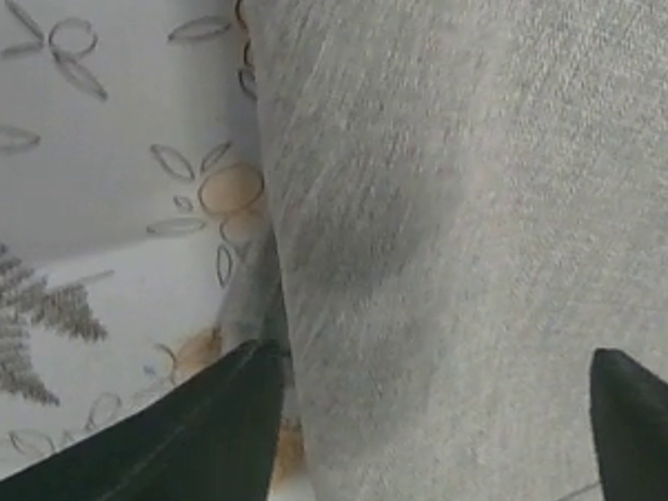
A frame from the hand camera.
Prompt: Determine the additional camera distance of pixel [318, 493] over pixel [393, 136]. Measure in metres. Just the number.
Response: 0.045

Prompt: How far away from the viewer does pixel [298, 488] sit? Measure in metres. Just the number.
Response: 0.237

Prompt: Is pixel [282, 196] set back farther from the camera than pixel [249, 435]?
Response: yes

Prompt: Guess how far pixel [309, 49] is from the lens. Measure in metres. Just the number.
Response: 0.160

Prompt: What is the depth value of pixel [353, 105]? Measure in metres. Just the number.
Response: 0.170

